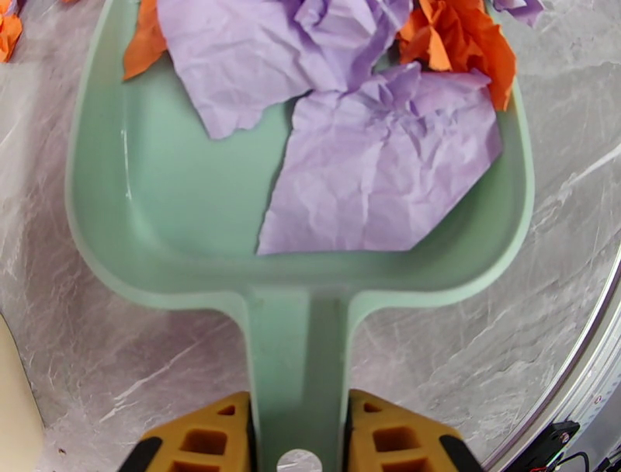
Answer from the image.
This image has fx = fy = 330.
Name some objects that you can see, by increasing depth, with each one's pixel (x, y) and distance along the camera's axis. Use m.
1. crumpled orange paper: [456, 36], 0.078 m
2. crumpled orange paper: [148, 43], 0.087 m
3. crumpled purple paper: [235, 60], 0.089 m
4. crumpled purple paper: [377, 165], 0.095 m

